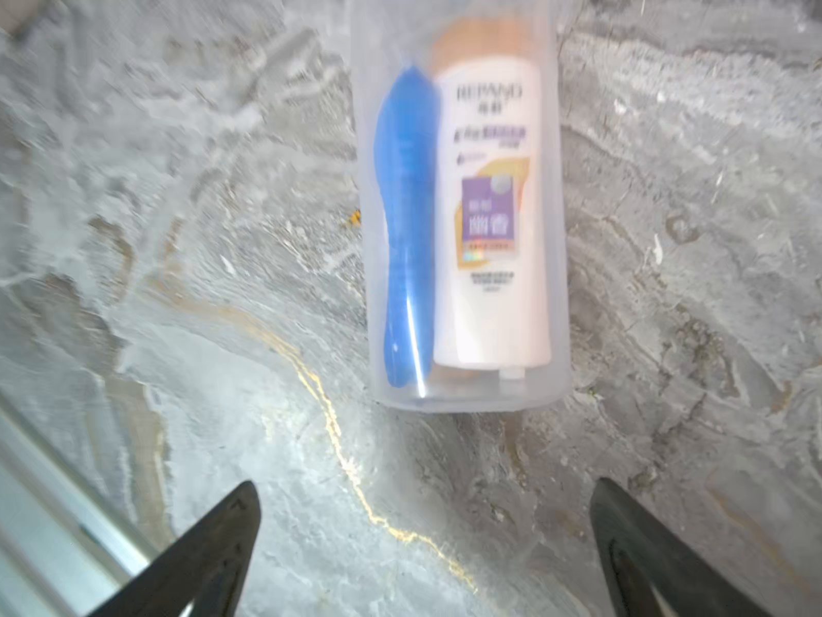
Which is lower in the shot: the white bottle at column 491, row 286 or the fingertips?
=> The fingertips are lower in the shot.
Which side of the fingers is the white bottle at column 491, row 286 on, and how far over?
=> For the fingers to line up with the white bottle, the hand should shift 19 mm to the right.
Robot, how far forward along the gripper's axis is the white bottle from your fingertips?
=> The along-axis distance from the fingertips to the white bottle works out to 41 mm.
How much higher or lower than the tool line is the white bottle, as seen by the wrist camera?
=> Relative to where the jaws point in the wrist view, the white bottle is 43 mm up.
